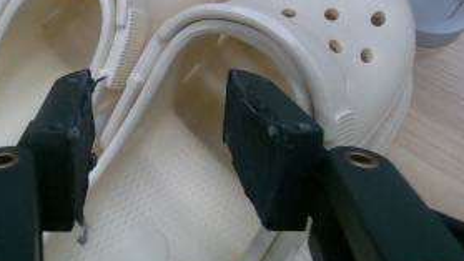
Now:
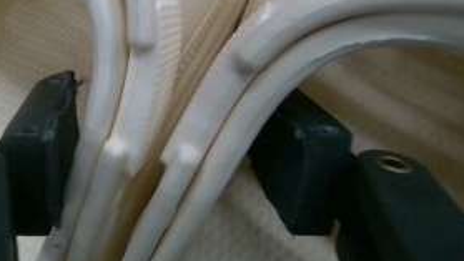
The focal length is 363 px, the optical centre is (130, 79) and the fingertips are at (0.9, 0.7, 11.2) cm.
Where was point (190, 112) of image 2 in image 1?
[140, 60]
